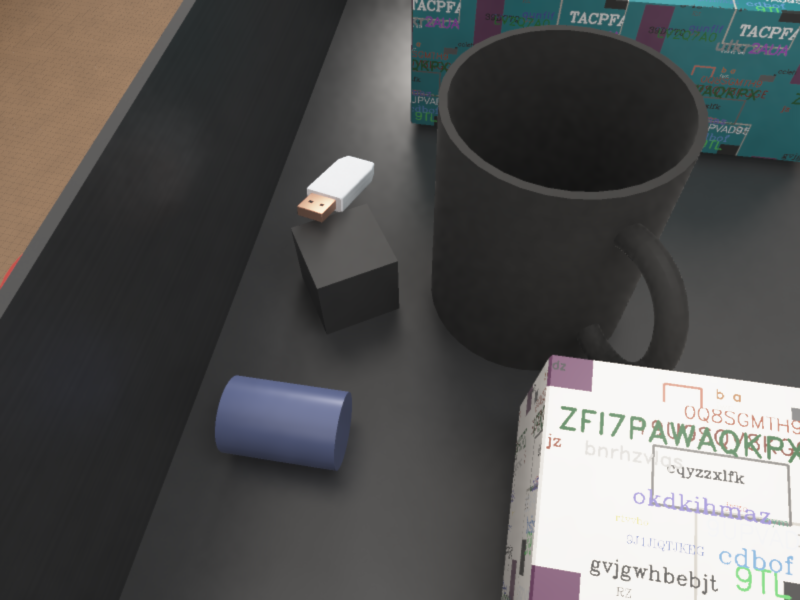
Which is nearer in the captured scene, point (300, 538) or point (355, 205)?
point (300, 538)

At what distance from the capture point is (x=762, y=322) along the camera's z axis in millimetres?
283

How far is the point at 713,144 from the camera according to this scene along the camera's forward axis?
13.06 inches

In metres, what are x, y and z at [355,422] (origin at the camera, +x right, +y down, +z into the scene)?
(-0.018, 0.049, 0.259)

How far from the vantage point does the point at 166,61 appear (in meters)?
0.209

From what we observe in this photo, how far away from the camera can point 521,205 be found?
0.195m

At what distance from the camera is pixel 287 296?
0.967 feet

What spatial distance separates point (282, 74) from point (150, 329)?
16.0 centimetres

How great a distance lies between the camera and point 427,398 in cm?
26.5

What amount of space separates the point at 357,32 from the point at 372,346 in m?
0.230

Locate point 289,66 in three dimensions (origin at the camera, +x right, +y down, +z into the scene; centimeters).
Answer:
(-5.6, -11.9, 33.0)

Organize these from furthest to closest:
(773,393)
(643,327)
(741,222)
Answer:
(741,222), (643,327), (773,393)

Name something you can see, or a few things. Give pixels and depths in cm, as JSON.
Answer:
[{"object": "mug", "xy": [550, 244], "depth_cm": 20.5}]

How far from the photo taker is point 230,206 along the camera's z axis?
277 millimetres

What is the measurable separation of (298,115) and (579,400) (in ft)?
0.809

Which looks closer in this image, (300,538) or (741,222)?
(300,538)

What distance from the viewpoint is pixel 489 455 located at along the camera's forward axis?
9.87 inches

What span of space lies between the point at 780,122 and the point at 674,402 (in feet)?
0.711
